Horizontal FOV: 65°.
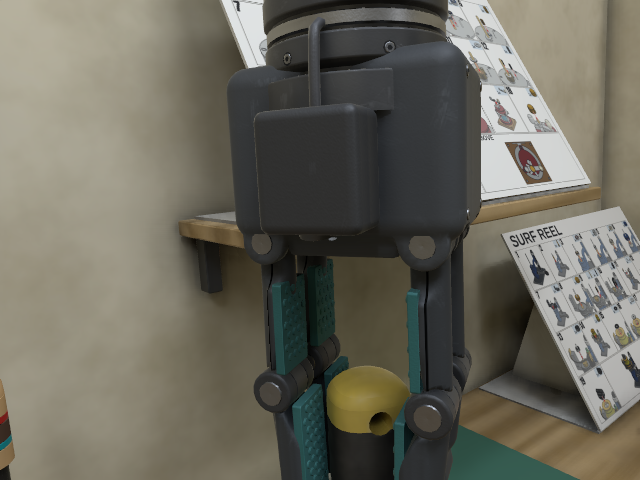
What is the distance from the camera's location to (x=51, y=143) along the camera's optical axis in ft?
1.374

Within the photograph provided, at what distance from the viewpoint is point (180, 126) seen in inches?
19.13

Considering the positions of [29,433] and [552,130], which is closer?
[29,433]

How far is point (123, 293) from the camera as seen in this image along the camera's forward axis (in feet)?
1.530

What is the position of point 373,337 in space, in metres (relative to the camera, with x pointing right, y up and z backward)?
(0.073, -0.133, -0.678)

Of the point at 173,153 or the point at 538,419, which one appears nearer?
the point at 173,153

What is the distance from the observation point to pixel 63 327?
437 mm

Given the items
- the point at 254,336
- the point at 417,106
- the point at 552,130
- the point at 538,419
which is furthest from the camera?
the point at 538,419

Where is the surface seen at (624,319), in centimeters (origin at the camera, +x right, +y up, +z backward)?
(50.9, -13.3, -83.3)

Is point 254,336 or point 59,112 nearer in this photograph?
point 59,112

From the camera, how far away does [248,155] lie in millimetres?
168

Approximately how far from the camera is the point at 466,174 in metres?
0.148

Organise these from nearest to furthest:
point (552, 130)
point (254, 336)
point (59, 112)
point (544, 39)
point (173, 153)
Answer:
point (59, 112), point (173, 153), point (254, 336), point (552, 130), point (544, 39)

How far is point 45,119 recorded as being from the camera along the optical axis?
414 mm

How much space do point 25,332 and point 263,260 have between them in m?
0.341

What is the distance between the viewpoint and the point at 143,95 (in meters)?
0.462

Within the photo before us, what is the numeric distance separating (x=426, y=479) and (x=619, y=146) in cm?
107.8

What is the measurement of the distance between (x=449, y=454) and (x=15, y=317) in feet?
1.217

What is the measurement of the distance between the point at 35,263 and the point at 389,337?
0.452 meters

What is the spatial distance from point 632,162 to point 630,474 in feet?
2.174

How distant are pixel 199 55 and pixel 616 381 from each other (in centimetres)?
73.2

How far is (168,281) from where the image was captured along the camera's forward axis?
19.38 inches

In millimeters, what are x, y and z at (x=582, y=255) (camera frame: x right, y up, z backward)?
(448, -26, -851)
